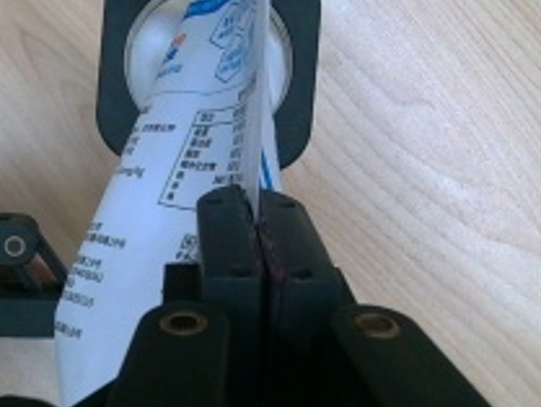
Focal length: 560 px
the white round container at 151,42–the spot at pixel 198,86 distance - 5.2 centimeters.
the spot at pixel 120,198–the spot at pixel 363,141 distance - 17.1 centimeters.
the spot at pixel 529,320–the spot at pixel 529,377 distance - 2.9 centimeters.
